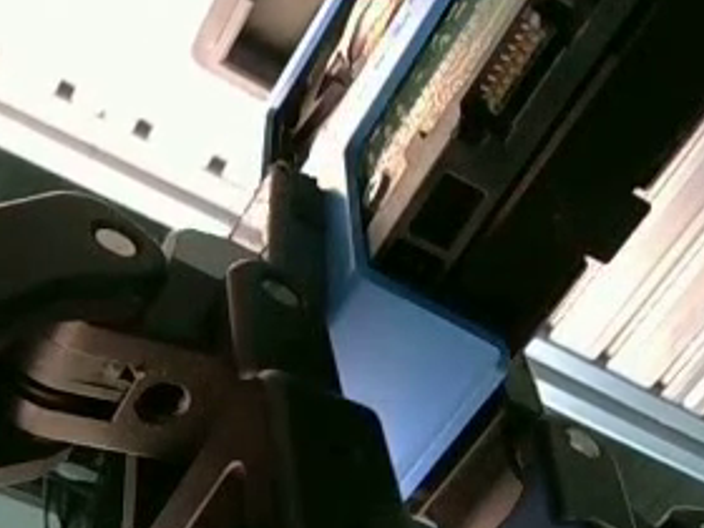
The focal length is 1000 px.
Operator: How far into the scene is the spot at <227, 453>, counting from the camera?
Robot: The depth is 9.6cm.
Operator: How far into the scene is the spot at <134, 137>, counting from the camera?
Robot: The depth is 48.7cm.
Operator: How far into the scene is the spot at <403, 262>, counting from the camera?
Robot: The depth is 13.1cm.
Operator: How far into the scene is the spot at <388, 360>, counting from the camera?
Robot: The depth is 13.2cm.
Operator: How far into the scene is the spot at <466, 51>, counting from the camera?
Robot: The depth is 13.6cm.
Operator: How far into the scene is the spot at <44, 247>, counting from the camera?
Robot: The depth is 10.1cm.
